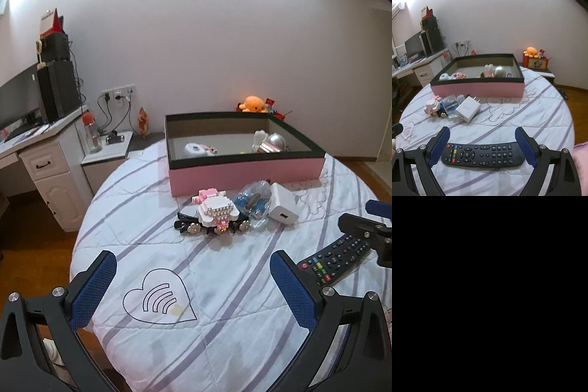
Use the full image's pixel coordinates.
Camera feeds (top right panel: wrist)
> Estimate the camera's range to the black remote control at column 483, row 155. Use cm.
13.6 centimeters.
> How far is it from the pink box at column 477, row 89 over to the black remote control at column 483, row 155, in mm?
166 millimeters.
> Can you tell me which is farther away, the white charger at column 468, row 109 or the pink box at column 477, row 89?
The pink box.
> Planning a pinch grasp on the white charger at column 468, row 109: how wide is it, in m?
0.054 meters.
